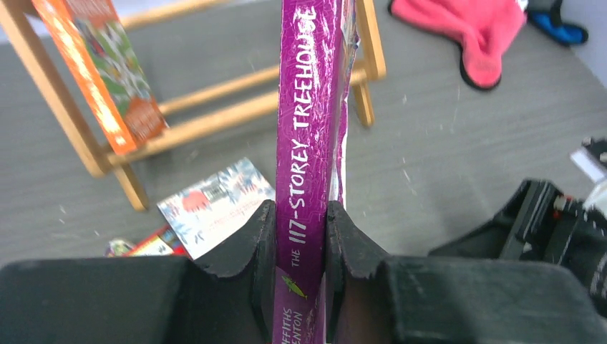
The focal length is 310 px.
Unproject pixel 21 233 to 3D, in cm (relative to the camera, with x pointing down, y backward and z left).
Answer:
(7.9, -40.5, 37.2)

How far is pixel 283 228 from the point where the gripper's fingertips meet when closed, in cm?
2.3

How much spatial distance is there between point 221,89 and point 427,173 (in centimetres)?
32.3

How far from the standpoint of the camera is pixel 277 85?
1.681 ft

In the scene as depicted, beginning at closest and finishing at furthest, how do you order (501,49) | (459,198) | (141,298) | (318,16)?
(141,298) < (318,16) < (459,198) < (501,49)

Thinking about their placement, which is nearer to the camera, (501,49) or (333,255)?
(333,255)

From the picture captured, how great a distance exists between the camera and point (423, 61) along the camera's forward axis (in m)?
0.532

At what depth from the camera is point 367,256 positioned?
0.081m

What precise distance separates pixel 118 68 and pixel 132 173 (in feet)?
0.416

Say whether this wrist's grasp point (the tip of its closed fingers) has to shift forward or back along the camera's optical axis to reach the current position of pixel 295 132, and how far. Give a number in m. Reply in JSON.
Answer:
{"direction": "back", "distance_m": 0.031}

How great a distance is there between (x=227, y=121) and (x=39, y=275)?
1.154ft

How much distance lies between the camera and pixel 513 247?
235 mm

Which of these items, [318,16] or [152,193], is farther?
[152,193]

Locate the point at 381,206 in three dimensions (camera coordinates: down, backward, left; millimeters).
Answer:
(43, -418, -105)

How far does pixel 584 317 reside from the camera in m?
0.030

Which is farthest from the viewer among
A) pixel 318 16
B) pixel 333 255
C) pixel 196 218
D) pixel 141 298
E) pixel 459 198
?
pixel 459 198

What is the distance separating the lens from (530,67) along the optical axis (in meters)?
0.524

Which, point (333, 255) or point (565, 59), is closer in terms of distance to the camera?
point (333, 255)

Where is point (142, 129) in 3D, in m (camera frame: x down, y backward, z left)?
(-0.052, -0.358, 0.188)

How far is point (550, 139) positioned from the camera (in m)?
0.460

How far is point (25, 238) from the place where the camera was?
40.2 cm

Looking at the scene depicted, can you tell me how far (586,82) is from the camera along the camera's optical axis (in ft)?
1.665

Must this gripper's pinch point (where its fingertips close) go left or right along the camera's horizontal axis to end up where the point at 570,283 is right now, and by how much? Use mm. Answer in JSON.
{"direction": "right", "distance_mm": 31}

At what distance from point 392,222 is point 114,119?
0.346 meters

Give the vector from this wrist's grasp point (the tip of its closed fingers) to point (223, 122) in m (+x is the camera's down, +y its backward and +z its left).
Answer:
(-0.080, -0.221, 0.093)

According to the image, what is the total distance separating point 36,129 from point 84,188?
14.7 centimetres

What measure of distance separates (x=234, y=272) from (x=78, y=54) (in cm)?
32.9
